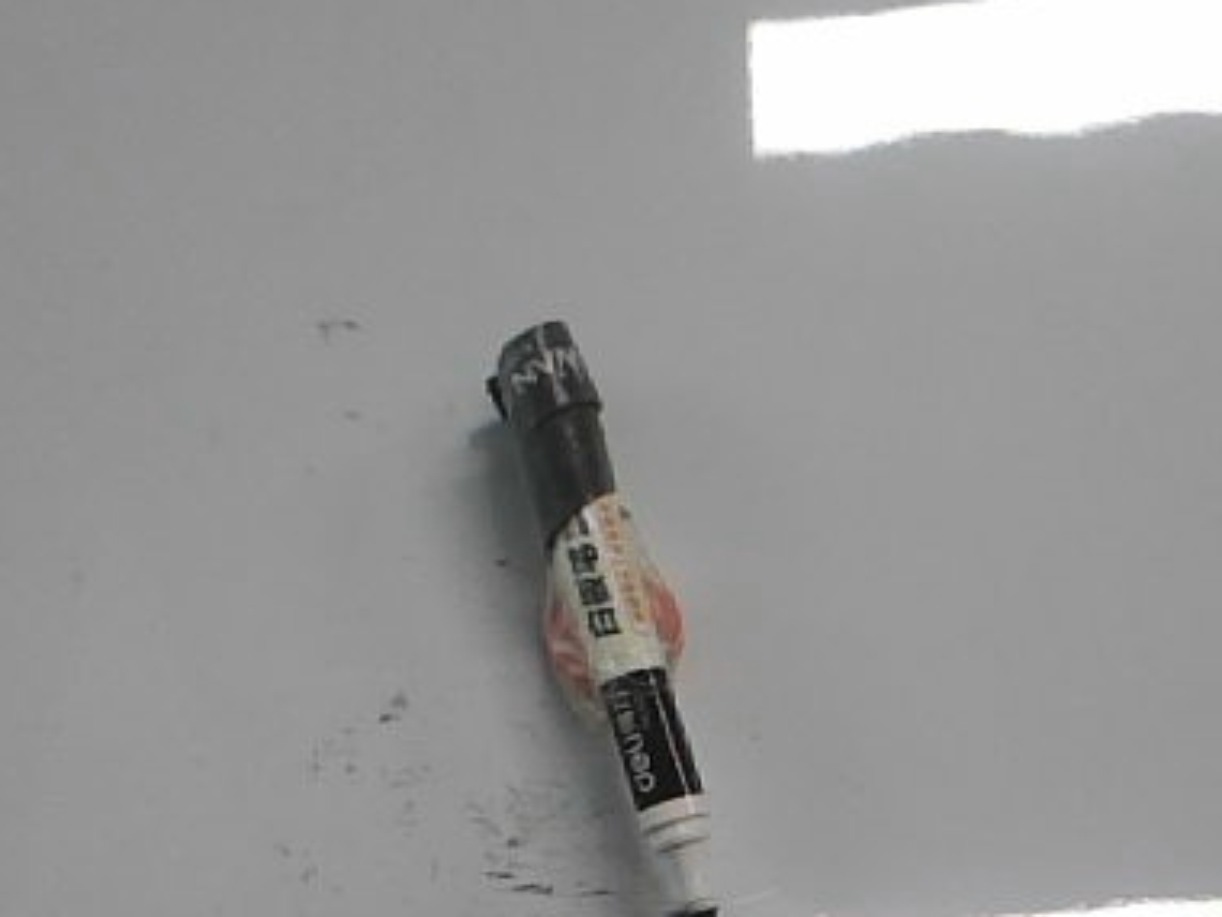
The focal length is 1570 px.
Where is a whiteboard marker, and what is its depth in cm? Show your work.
Position in the image: (612, 616)
Opposite edges: (544, 323), (664, 857)
Size in pixels = √((664 − 544)² + (857 − 323)²) = 547 px
Real size ≈ 11.8 cm
Distance from the camera = focal length × real size ÷ size in pixels = 1570 × 11.8 ÷ 547 = 33.9 cm
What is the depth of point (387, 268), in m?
0.371
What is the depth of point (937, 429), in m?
0.366
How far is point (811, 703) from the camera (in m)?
0.351
